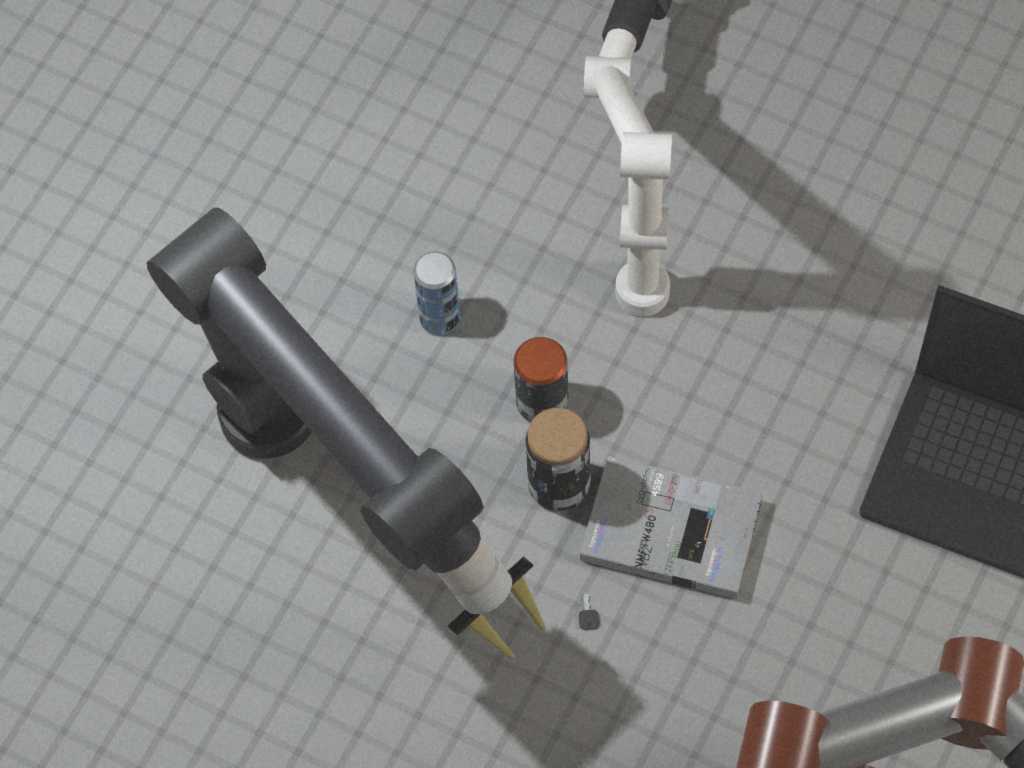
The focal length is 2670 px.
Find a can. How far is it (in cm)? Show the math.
Position in the image: (437, 293)
Opposite edges: (416, 295), (457, 290)
Size in the image = sqrt((457 - 416)**2 + (295 - 290)**2) = 41 px
Real size ~ 5.1 cm
Distance from the camera = focal length * real size / size in the image = 2670 * 5.1 / 41 = 332.1 cm
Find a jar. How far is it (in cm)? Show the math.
Position in the image: (558, 459)
Opposite edges: (527, 459), (589, 459)
Size in the image = 589 - 527 = 62 px
Real size ~ 7.4 cm
Distance from the camera = focal length * real size / size in the image = 2670 * 7.4 / 62 = 318.7 cm
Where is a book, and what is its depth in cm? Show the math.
Position in the image: (671, 527)
Opposite edges: (593, 507), (749, 546)
Size in the image = sqrt((749 - 593)**2 + (546 - 507)**2) = 161 px
Real size ~ 19.7 cm
Distance from the camera = focal length * real size / size in the image = 2670 * 19.7 / 161 = 326.7 cm
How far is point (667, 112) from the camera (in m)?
3.56
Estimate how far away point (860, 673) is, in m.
3.21
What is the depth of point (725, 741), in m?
3.18
